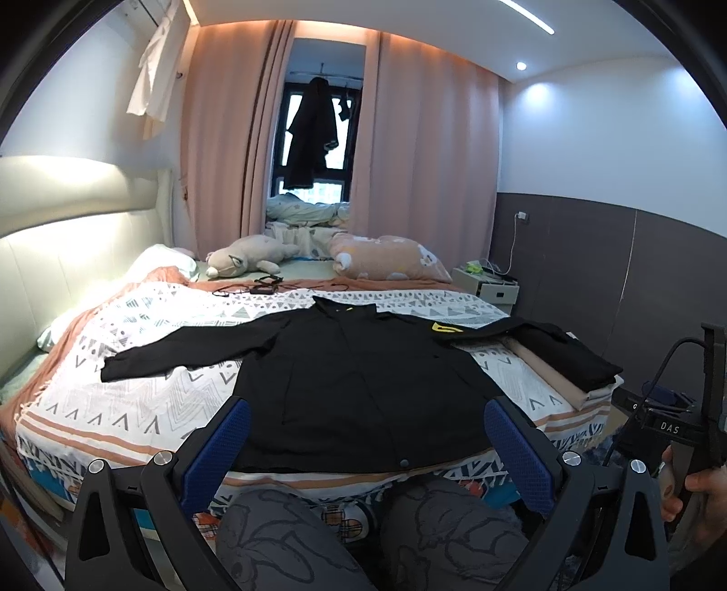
pixel of the pillow = (386,257)
shallower of pixel (417,91) and the large black long-sleeved garment at (355,387) = The large black long-sleeved garment at (355,387).
3D dist the patterned bedspread at (151,402) to pixel (455,237) = 2.27 meters.
